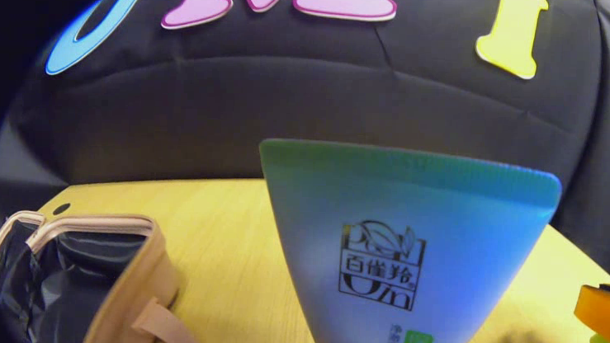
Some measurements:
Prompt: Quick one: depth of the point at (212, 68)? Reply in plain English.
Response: In camera coordinates, the point at (212, 68) has a depth of 14.6 in.

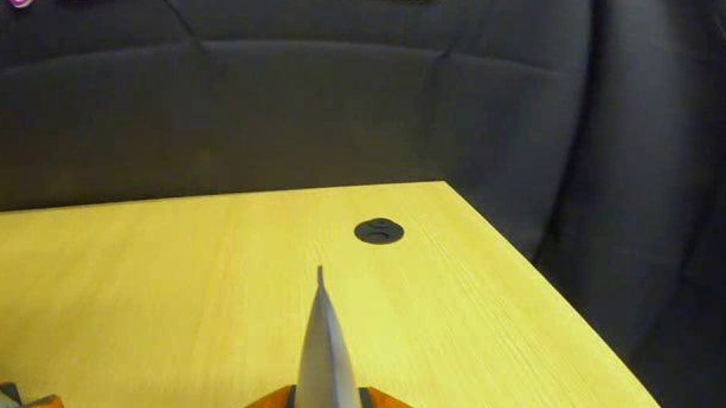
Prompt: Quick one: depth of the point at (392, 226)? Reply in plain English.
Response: In camera coordinates, the point at (392, 226) has a depth of 16.9 in.

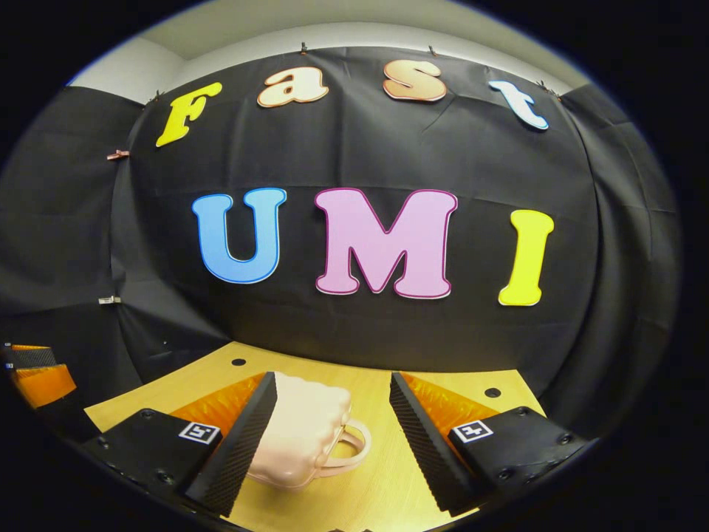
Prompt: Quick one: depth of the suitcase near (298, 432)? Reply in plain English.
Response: In camera coordinates, the suitcase near (298, 432) has a depth of 11.0 in.

